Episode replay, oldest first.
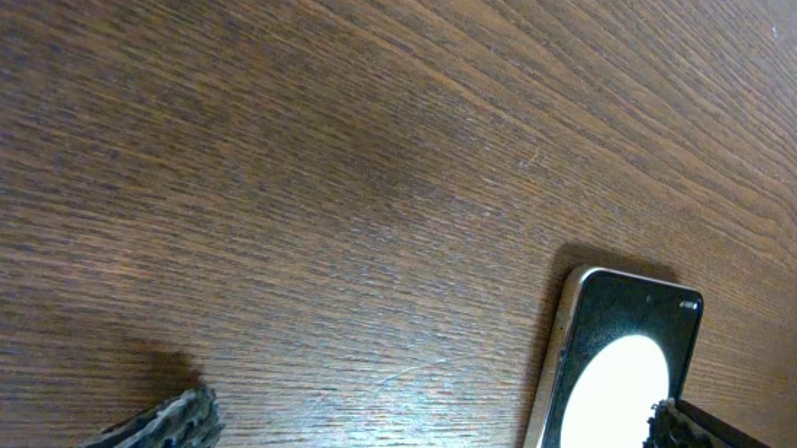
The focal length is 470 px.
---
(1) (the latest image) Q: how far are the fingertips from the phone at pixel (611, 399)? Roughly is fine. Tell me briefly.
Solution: Around 4 inches, I'd say.
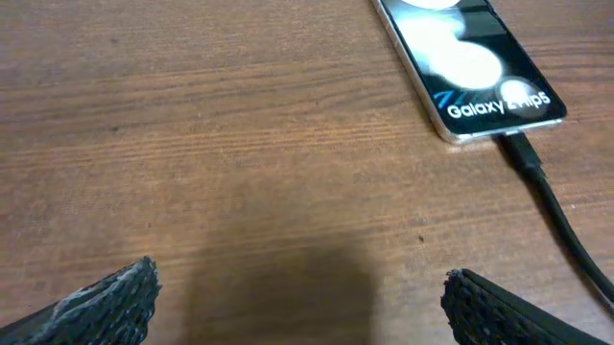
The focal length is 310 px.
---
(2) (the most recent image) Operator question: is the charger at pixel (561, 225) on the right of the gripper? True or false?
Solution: True
